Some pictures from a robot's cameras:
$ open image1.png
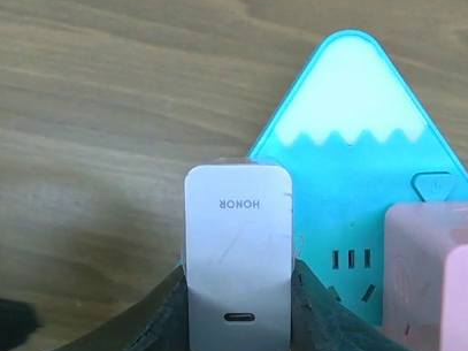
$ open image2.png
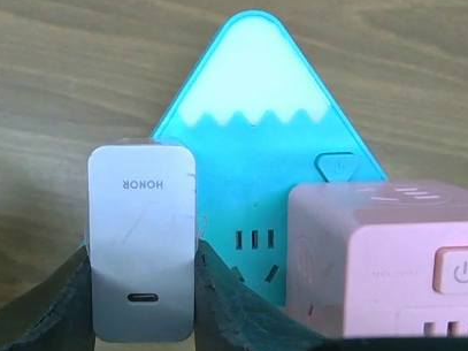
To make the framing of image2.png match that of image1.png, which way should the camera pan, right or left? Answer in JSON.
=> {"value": "left"}
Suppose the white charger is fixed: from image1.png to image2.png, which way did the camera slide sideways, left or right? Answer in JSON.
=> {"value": "right"}
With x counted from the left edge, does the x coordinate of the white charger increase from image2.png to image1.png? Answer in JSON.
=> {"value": "yes"}
